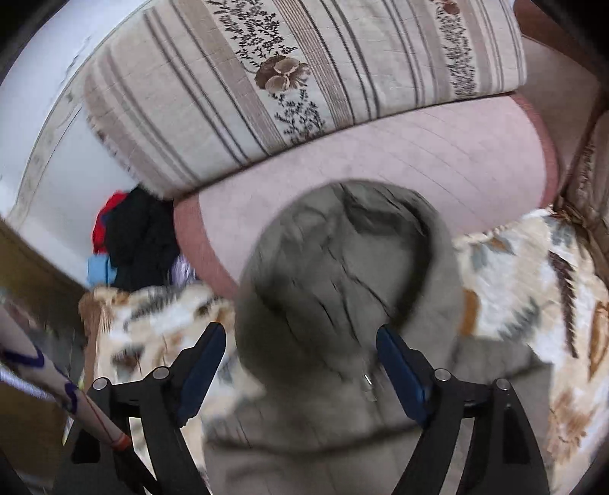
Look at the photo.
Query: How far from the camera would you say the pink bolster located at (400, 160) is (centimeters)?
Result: approximately 27.3 centimeters
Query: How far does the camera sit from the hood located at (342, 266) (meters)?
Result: approximately 0.279 meters
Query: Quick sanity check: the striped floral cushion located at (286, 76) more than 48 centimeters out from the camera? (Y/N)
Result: N
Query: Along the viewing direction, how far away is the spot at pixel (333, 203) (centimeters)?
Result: approximately 24.1 centimeters
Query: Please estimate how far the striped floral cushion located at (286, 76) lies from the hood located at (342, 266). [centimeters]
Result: approximately 24.4 centimeters
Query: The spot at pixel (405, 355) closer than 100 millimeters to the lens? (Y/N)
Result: Y
